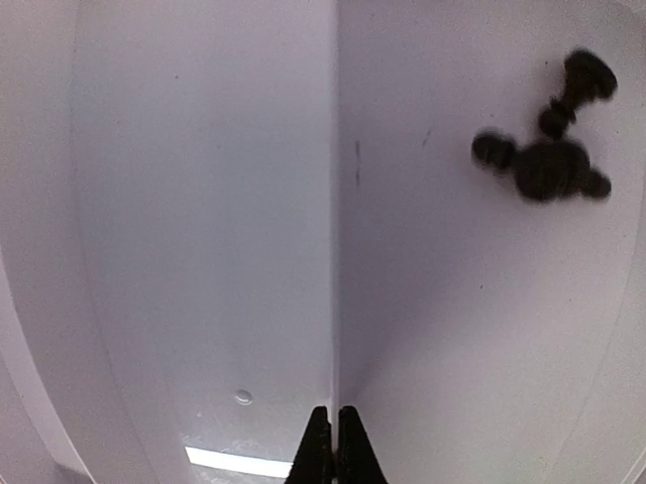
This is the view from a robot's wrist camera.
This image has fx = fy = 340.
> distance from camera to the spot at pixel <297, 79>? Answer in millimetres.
88 mm
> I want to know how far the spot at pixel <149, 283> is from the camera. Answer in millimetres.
106 mm
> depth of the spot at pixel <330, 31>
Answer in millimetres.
84 mm
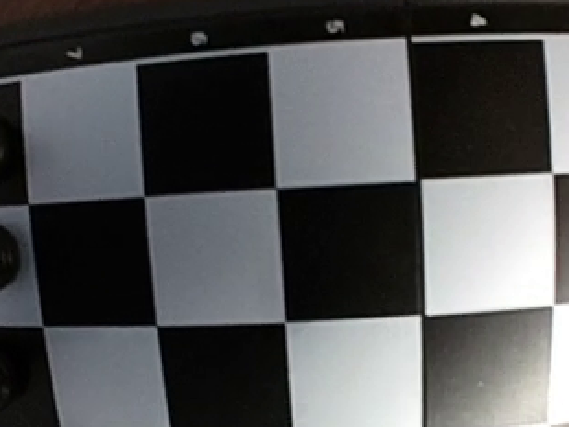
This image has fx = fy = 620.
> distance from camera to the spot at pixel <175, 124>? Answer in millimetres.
143 mm
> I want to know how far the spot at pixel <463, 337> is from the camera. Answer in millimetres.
141 mm
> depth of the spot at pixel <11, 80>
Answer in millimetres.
145 mm
